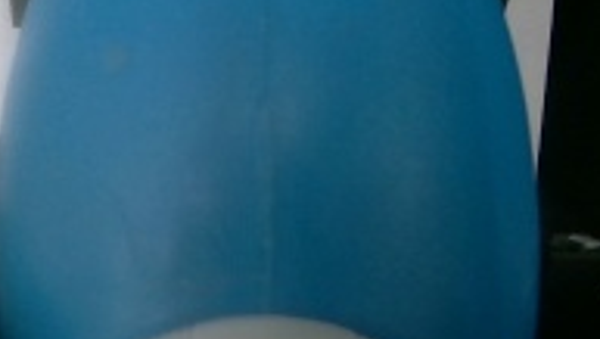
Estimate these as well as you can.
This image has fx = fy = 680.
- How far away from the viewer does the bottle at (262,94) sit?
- 6.9 cm
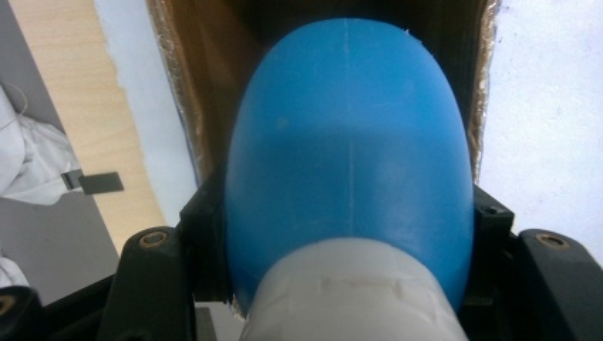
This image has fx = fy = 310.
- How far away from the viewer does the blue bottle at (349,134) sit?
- 6.9 cm
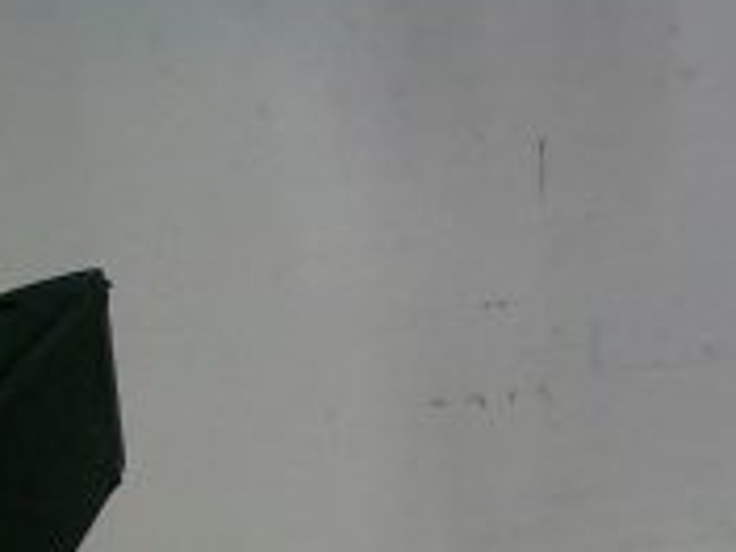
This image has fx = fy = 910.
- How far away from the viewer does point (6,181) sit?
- 24.2 cm
